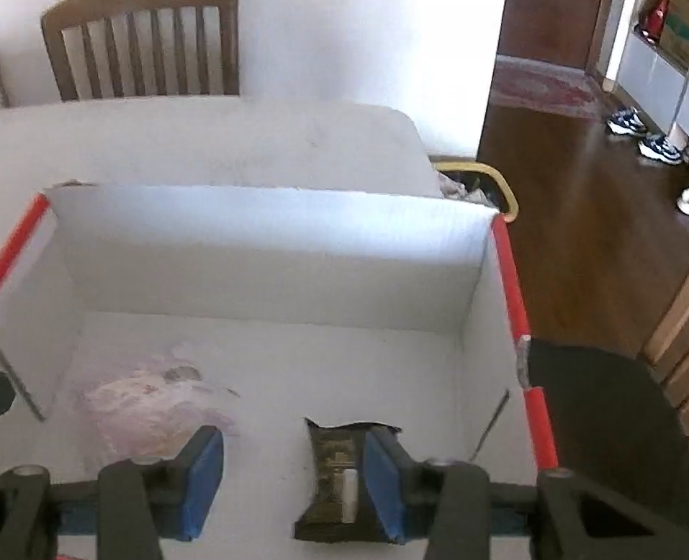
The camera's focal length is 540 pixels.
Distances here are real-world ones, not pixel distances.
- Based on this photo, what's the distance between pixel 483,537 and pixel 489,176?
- 136.7 cm.
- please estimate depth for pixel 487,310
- 29.4 cm.
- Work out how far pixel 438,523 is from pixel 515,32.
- 300.2 cm.
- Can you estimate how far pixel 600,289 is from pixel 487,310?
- 140.3 cm.
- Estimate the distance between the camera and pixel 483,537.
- 6.9 cm.
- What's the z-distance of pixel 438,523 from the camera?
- 7.5 cm.
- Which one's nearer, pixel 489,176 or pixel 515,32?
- Pixel 489,176.
